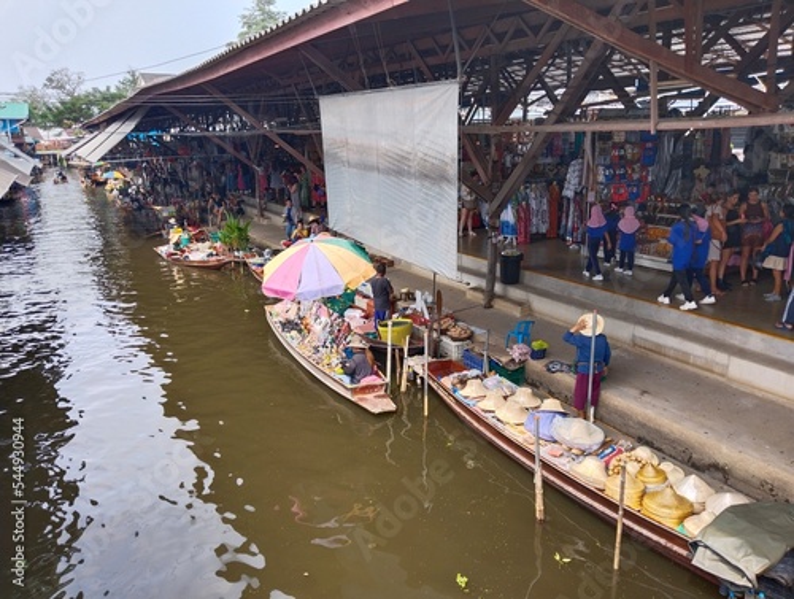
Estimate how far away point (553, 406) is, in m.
7.70
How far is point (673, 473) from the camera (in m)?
6.36
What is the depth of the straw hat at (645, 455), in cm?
645.3
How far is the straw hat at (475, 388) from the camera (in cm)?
850.0
